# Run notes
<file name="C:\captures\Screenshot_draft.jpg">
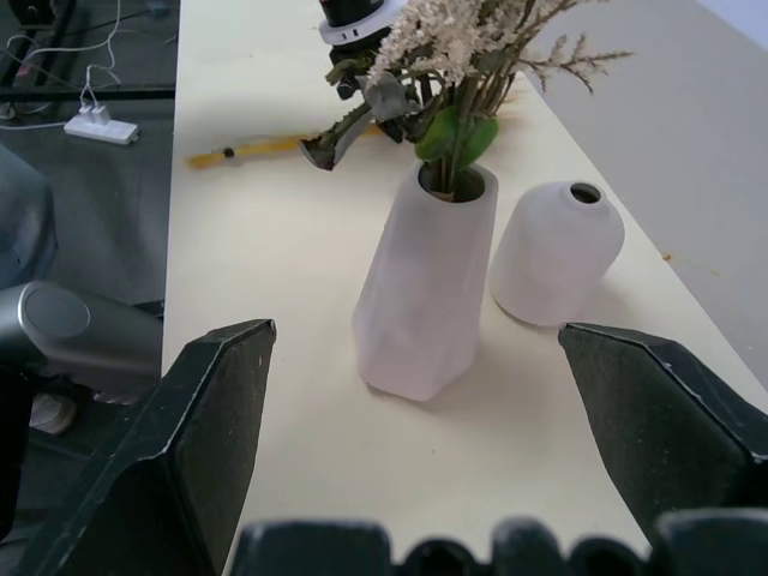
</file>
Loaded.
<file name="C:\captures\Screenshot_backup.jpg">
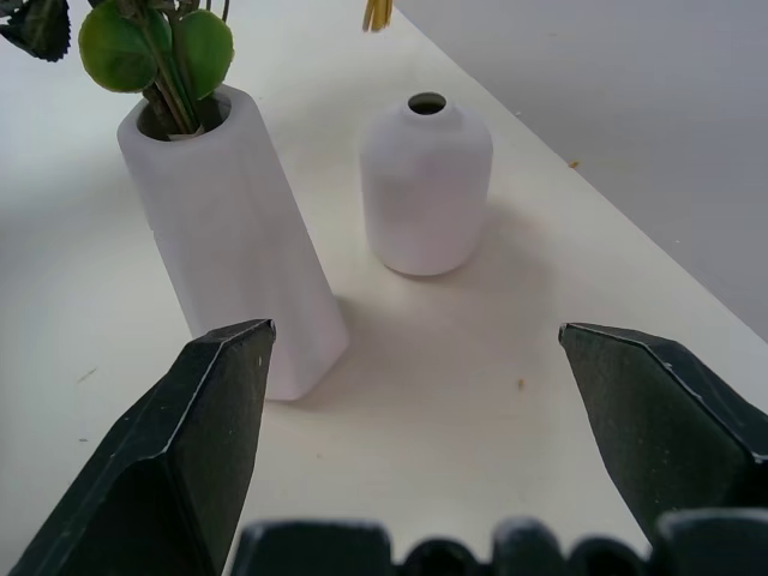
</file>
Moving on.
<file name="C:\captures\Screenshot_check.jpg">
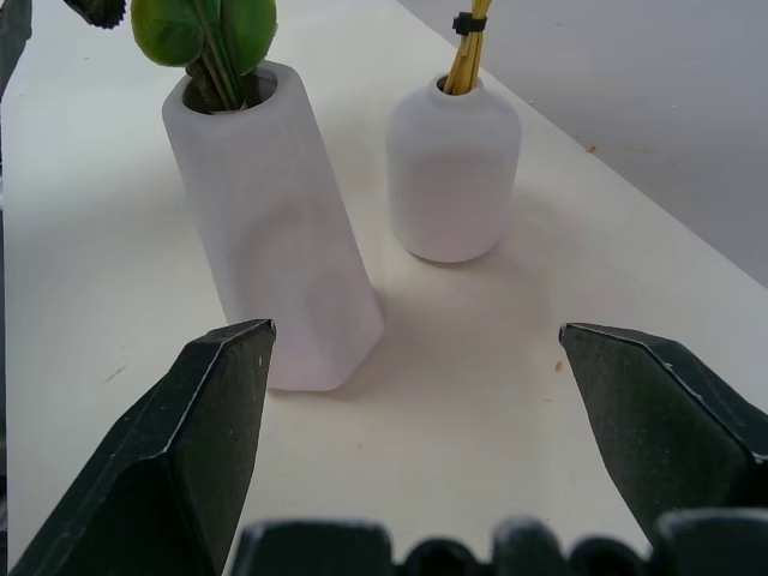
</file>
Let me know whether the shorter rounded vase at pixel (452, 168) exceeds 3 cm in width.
yep

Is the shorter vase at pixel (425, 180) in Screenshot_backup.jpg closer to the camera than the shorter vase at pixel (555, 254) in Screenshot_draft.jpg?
yep

